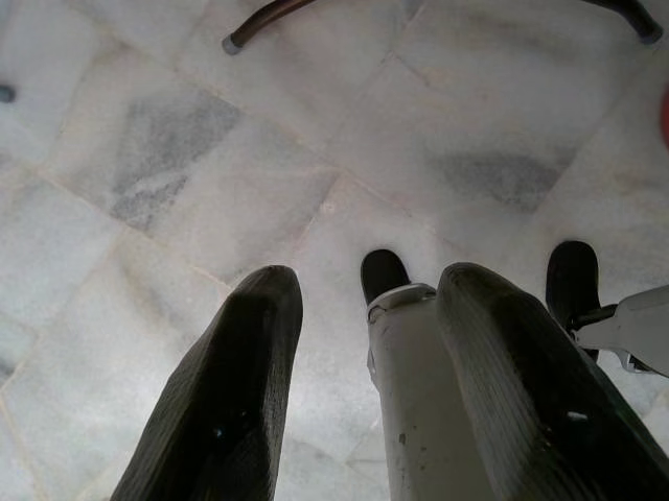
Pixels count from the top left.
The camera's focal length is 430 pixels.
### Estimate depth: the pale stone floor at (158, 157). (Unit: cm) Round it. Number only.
67

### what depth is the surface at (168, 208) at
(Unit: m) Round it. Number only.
0.67

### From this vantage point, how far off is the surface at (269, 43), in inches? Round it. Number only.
26

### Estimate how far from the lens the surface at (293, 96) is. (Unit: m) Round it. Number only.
0.66

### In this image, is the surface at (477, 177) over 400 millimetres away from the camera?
yes

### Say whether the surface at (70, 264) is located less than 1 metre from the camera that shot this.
yes

